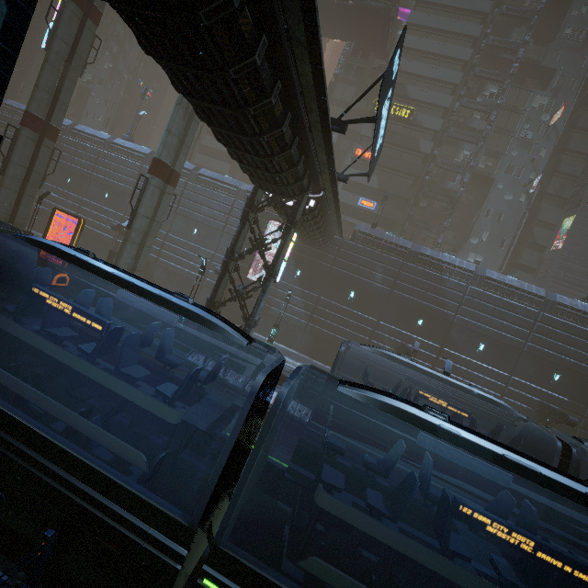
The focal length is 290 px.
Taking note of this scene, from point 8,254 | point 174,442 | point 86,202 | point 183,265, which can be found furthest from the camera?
point 86,202

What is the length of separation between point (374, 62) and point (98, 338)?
5006 cm

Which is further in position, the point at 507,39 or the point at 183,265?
the point at 507,39

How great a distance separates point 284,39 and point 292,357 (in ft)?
73.7

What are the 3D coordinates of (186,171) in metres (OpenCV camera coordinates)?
(-11.91, -13.53, 32.44)

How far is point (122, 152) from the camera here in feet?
112

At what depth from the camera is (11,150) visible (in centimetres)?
2011

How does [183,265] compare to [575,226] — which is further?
[575,226]

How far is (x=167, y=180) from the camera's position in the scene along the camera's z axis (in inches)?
766

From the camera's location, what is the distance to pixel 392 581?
5.77 metres

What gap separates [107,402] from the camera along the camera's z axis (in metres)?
7.53

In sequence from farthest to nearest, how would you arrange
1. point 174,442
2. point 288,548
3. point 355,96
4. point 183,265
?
1. point 355,96
2. point 183,265
3. point 174,442
4. point 288,548

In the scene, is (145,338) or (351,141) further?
(351,141)

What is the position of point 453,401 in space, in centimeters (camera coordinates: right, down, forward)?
(1427, 967, 2633)

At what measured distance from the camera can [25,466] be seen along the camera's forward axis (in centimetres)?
544

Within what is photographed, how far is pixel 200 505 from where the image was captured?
15.6 ft

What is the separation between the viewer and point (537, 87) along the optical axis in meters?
38.4

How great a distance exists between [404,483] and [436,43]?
162 feet

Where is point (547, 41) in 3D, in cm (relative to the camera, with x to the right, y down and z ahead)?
(3180, -3169, 3694)

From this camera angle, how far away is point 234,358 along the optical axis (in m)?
16.0

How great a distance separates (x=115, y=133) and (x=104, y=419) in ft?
212

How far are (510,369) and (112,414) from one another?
29.8m

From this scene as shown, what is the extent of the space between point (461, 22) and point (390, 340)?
40.3 meters
